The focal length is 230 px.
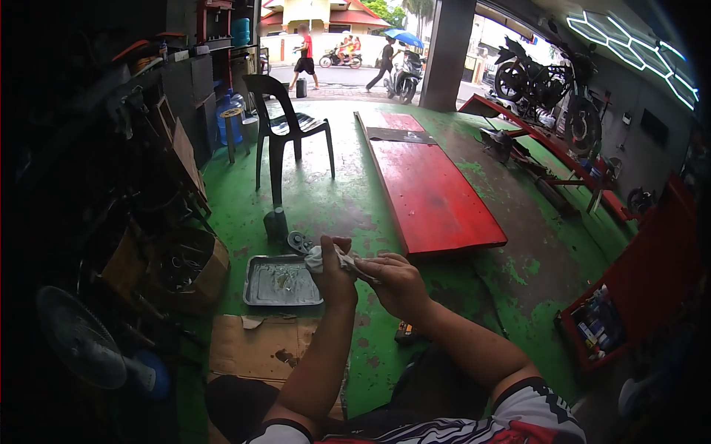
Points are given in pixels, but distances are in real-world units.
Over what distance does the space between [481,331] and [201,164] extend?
2.105 meters

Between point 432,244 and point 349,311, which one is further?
point 432,244

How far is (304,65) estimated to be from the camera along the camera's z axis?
482.0 centimetres

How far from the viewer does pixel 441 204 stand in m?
1.228

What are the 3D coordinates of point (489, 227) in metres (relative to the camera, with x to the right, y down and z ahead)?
(0.665, 0.092, 1.108)

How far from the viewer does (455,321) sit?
0.333 meters

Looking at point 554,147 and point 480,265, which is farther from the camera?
point 554,147

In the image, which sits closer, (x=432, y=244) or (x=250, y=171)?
(x=432, y=244)

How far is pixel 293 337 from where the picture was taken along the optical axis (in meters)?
0.747

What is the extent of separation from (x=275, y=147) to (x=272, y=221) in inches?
17.39

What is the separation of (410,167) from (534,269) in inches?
42.19

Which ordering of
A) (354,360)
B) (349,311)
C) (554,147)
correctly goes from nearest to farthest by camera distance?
(349,311), (354,360), (554,147)

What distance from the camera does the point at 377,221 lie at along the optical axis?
1.275 meters

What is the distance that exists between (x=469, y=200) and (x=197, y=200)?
1677 millimetres

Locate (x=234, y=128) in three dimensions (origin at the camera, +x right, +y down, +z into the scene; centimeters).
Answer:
(-108.0, -67.0, 156.8)

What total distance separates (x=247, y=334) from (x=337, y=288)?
689 millimetres

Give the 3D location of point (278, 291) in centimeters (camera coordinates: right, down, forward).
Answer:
(-38.4, 36.0, 91.1)

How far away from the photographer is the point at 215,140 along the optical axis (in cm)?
173.7

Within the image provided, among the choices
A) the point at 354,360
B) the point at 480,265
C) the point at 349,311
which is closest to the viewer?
the point at 349,311

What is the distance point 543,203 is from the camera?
1.591 metres

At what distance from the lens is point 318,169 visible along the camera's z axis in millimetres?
1639

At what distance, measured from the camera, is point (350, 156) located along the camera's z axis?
6.023ft

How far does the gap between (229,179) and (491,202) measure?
198.9 cm
